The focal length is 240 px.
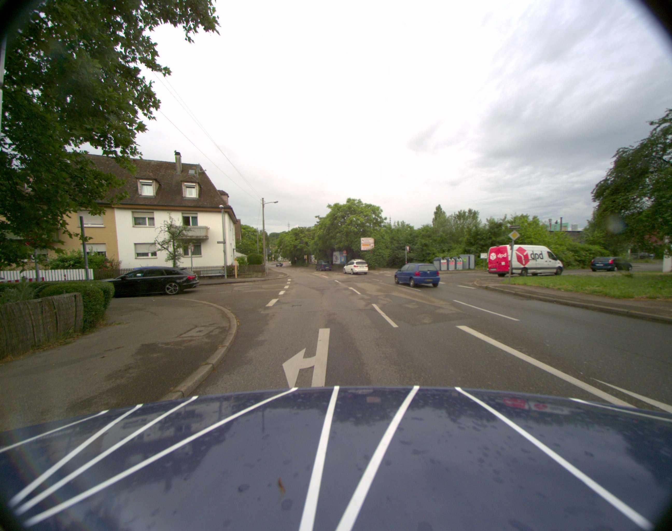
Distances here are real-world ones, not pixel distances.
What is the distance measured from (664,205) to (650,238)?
1.51 meters

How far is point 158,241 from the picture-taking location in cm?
2171

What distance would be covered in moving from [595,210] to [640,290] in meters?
6.68

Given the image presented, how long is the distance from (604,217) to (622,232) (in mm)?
948

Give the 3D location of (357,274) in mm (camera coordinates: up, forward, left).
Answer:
(-678, 25768, -2176)

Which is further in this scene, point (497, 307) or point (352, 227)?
point (352, 227)

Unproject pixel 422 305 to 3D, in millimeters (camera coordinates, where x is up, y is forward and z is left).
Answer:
(-1412, 8864, -3207)

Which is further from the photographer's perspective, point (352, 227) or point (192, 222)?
point (352, 227)

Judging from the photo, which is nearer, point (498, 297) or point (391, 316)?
point (391, 316)

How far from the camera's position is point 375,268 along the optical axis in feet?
111

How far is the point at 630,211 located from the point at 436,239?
27918 millimetres

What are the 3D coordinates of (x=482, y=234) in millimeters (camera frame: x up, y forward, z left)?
(4670, 32612, -20071)

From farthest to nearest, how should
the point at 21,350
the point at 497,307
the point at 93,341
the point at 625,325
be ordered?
the point at 497,307 → the point at 625,325 → the point at 93,341 → the point at 21,350

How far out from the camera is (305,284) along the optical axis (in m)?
17.9

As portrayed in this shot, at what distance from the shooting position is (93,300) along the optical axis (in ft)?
16.9

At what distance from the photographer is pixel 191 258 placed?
22.8m

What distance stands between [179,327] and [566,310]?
11889 mm

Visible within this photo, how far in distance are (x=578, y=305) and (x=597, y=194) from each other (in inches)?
304

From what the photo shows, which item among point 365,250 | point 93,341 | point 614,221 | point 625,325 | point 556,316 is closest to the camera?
point 93,341

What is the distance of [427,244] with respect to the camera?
120 feet

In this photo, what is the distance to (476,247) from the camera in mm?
33067

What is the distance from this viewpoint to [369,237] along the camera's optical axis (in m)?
38.0

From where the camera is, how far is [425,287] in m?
14.5
